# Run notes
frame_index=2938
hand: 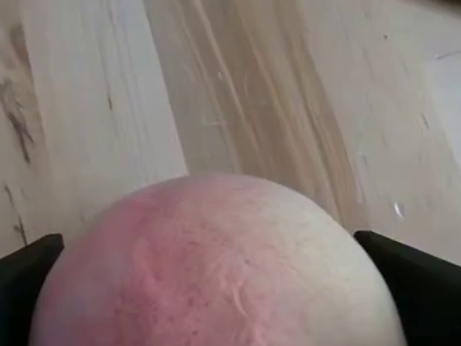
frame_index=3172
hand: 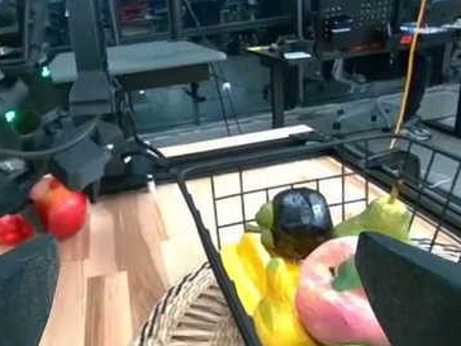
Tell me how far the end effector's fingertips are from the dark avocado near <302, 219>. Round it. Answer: It measures 24 cm.
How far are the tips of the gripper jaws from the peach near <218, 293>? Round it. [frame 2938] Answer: Distance is 4 cm.
